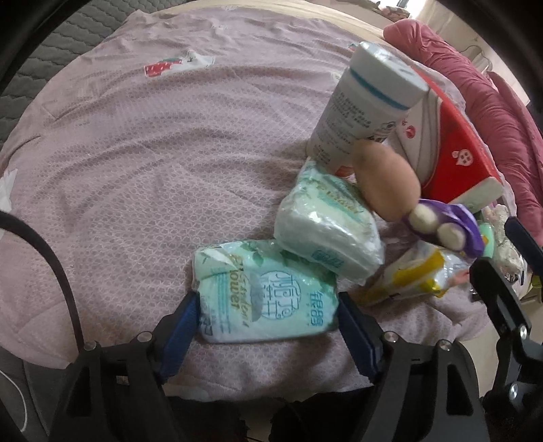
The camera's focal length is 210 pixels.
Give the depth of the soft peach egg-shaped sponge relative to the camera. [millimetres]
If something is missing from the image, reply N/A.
104 mm
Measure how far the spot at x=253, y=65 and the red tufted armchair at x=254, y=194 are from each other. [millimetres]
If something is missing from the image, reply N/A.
N/A
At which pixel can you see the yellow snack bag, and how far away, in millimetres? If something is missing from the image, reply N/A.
x=414, y=275, 86 mm
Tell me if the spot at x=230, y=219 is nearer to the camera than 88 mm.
no
